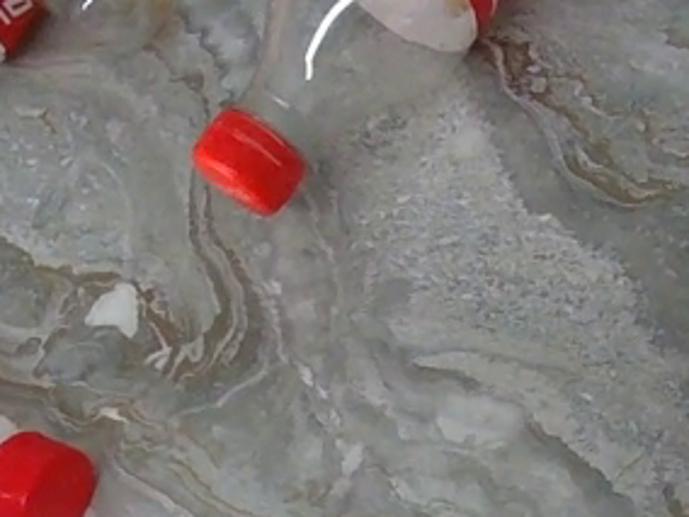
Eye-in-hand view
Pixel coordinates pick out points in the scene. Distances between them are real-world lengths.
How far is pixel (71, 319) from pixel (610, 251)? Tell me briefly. Best guess: 18.0 cm.
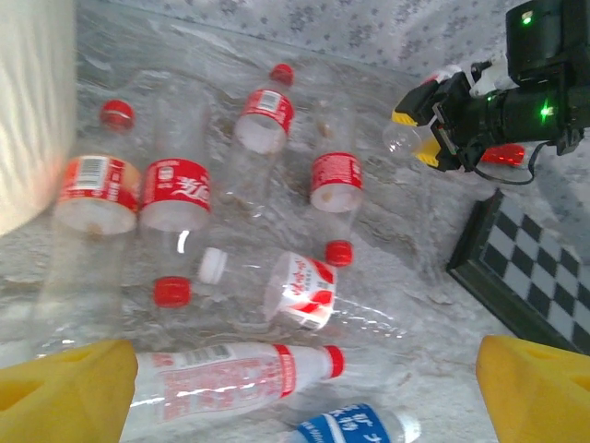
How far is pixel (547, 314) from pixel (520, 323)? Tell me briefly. Best guess: 3.7 cm.
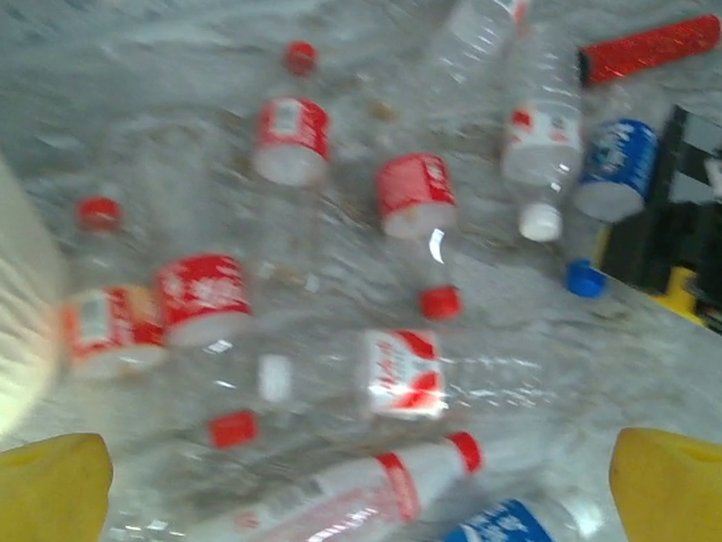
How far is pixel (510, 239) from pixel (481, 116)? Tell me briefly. Best guess: 13.9 cm.
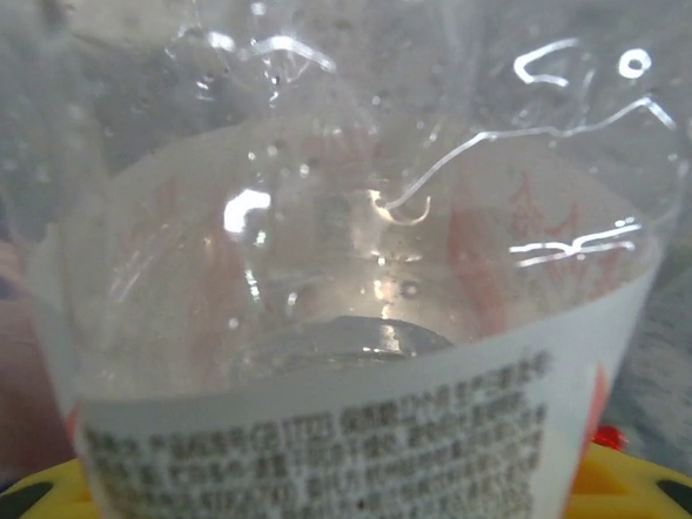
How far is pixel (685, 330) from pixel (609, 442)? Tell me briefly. Best guess: 25.8 cm.
